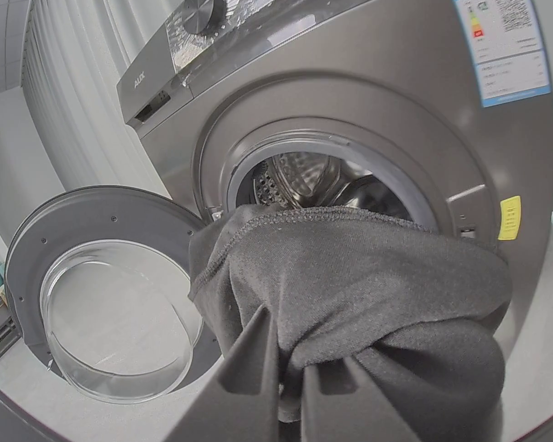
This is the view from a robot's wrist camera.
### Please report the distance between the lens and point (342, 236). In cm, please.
8.6 cm

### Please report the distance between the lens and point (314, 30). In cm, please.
16.8 cm

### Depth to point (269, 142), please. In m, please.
0.280 m

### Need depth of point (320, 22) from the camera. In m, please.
0.160 m

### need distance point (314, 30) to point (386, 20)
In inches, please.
2.6 in

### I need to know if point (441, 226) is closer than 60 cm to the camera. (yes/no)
yes

